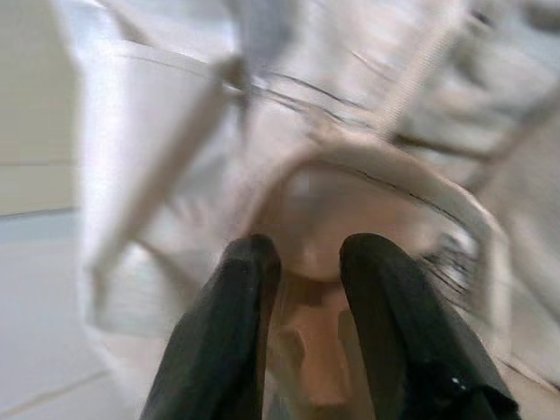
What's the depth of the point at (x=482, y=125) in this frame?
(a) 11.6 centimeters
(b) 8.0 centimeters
(a) 11.6 centimeters

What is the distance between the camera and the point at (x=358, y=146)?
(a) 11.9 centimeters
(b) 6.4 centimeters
(a) 11.9 centimeters

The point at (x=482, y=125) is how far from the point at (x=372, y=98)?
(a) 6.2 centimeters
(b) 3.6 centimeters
(b) 3.6 centimeters

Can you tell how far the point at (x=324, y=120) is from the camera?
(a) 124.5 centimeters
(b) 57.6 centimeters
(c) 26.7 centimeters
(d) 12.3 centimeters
(d) 12.3 centimeters

